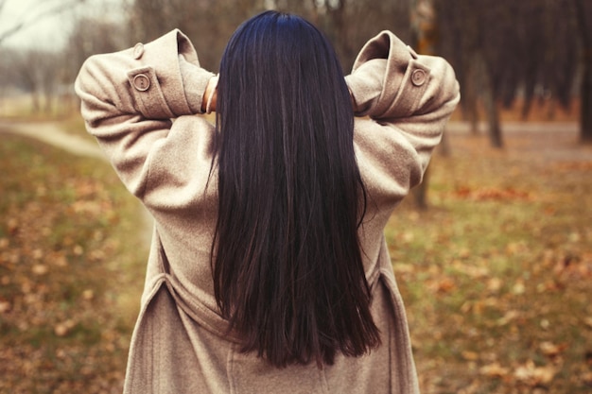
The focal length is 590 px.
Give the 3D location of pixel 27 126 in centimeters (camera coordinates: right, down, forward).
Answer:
(-1310, -347, 2894)

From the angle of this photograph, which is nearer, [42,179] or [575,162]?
[42,179]

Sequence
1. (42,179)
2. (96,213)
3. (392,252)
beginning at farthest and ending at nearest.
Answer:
1. (42,179)
2. (96,213)
3. (392,252)

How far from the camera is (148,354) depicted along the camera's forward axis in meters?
1.68

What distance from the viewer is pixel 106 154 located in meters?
1.61

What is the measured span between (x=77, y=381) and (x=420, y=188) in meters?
6.02

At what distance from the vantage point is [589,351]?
4.42 metres

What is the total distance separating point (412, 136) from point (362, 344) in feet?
1.95

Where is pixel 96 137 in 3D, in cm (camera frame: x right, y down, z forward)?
(-53, -16, 158)

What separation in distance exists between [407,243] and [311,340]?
19.8ft

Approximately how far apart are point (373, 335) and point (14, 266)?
5.73 meters

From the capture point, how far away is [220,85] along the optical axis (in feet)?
4.89

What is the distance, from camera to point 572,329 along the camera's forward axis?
4.82m

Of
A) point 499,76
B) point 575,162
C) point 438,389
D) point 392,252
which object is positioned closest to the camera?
point 438,389

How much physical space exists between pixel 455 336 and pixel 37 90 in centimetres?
4916

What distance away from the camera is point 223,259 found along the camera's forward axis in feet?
4.90

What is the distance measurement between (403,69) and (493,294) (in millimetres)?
4471

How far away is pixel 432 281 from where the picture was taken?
6.12 metres

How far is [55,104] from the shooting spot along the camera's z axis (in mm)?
64500

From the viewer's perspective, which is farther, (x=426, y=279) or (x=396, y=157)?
(x=426, y=279)

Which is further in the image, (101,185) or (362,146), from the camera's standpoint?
(101,185)

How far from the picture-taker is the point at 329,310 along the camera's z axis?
155 centimetres

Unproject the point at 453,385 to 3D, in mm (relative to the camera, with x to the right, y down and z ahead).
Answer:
(1126, 1352, 4234)
